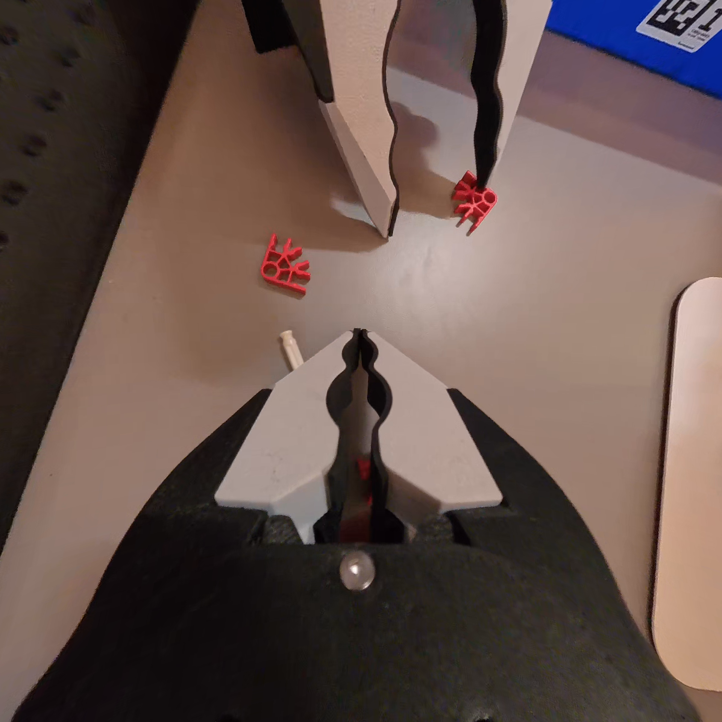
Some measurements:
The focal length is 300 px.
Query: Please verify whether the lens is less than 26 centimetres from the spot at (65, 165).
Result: yes
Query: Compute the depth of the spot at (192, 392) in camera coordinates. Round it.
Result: 14 centimetres
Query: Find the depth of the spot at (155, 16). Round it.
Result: 14 centimetres
